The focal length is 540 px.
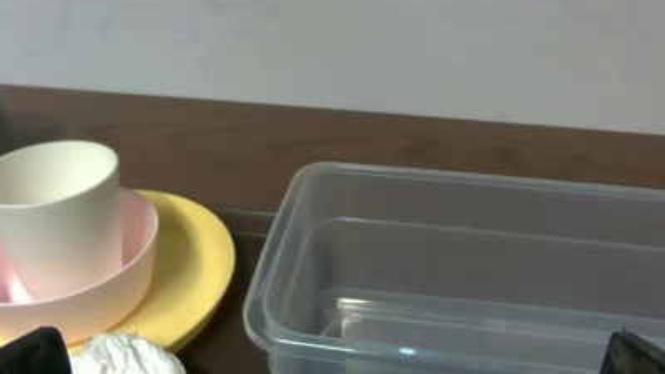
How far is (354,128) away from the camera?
568mm

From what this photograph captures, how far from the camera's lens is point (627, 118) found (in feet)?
1.88

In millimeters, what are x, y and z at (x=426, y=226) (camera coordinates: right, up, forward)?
(54, -23, 309)

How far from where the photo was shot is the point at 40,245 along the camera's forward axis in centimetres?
28.6

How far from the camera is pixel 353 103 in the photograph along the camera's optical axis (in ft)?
2.00

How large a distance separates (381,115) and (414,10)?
0.381 ft

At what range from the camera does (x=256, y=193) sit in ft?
1.50

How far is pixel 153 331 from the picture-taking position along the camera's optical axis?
0.31m

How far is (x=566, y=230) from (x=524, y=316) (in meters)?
0.07

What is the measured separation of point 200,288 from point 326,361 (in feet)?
0.56

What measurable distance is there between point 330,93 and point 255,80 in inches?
3.43

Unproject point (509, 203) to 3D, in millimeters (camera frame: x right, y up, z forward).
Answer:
(96, -9, 294)

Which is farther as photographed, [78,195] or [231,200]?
[231,200]

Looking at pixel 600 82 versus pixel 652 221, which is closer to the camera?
pixel 652 221

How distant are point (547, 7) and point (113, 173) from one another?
441 mm

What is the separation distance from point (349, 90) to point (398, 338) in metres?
0.34

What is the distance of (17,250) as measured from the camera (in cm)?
28.8

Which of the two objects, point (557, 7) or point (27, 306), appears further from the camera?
point (557, 7)

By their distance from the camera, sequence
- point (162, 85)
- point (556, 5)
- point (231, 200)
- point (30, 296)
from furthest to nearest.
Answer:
point (162, 85) > point (556, 5) > point (231, 200) > point (30, 296)

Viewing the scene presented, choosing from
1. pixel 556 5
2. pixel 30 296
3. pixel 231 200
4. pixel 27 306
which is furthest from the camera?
pixel 556 5

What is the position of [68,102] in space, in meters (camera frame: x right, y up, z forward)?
(-0.305, 0.098, 0.617)

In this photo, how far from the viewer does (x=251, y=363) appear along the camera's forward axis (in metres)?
0.30

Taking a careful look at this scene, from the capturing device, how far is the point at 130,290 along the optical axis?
0.31 m
